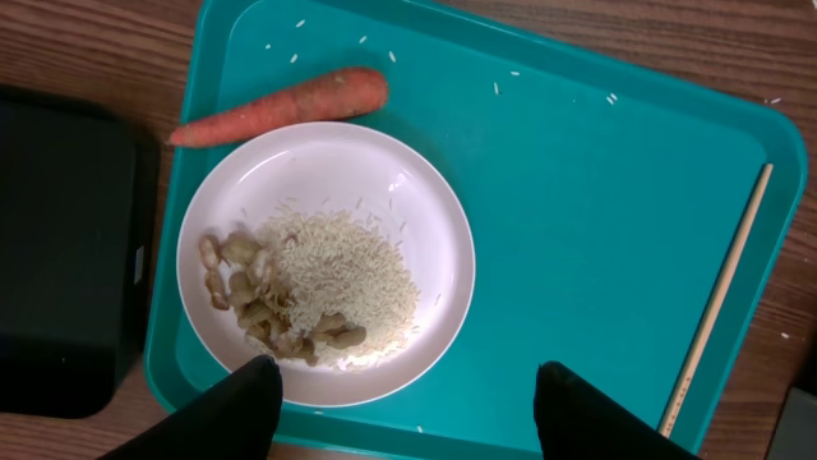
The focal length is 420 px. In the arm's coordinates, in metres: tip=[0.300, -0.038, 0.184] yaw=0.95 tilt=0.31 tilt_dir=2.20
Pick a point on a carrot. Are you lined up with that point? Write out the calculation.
Carrot: at (347, 93)
Where the gripper would land: (380, 237)
Error right in the picture ≈ -0.019 m
Error up in the picture ≈ 0.087 m
Picture right, in the arm's axes = (cos(yaw), sin(yaw)) = (cos(0.95), sin(0.95)) = (0.582, 0.813)
Picture up, in the arm's axes = (-sin(yaw), cos(yaw)) = (-0.813, 0.582)
Move = error right * picture right + error up * picture up = -0.019 * (0.582, 0.813) + 0.087 * (-0.813, 0.582) = (-0.082, 0.035) m
New position = tip + move = (0.300, -0.038) + (-0.082, 0.035) = (0.218, -0.003) m
Distance to move = sqrt((-0.082)^2 + 0.035^2) = 0.089 m
Lined up (within 0.02 m)? 0.089 >= 0.02, so no
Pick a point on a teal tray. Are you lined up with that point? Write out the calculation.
Teal tray: at (603, 185)
Where the gripper would land: (380, 237)
Error right in the picture ≈ 0.155 m
Error up in the picture ≈ 0.034 m
Picture right, in the arm's axes = (cos(yaw), sin(yaw)) = (cos(0.95), sin(0.95)) = (0.582, 0.813)
Picture up, in the arm's axes = (-sin(yaw), cos(yaw)) = (-0.813, 0.582)
Move = error right * picture right + error up * picture up = 0.155 * (0.582, 0.813) + 0.034 * (-0.813, 0.582) = (0.063, 0.146) m
New position = tip + move = (0.300, -0.038) + (0.063, 0.146) = (0.363, 0.108) m
Distance to move = sqrt(0.063^2 + 0.146^2) = 0.159 m
Lined up (within 0.02 m)? 0.159 >= 0.02, so no
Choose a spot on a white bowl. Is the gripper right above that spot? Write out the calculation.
White bowl: at (313, 161)
Where the gripper would land: (380, 237)
Error right in the picture ≈ -0.042 m
Error up in the picture ≈ 0.049 m
Picture right, in the arm's axes = (cos(yaw), sin(yaw)) = (cos(0.95), sin(0.95)) = (0.582, 0.813)
Picture up, in the arm's axes = (-sin(yaw), cos(yaw)) = (-0.813, 0.582)
Move = error right * picture right + error up * picture up = -0.042 * (0.582, 0.813) + 0.049 * (-0.813, 0.582) = (-0.064, -0.006) m
New position = tip + move = (0.300, -0.038) + (-0.064, -0.006) = (0.236, -0.044) m
Distance to move = sqrt((-0.064)^2 + (-0.006)^2) = 0.064 m
Lined up (within 0.02 m)? 0.064 >= 0.02, so no
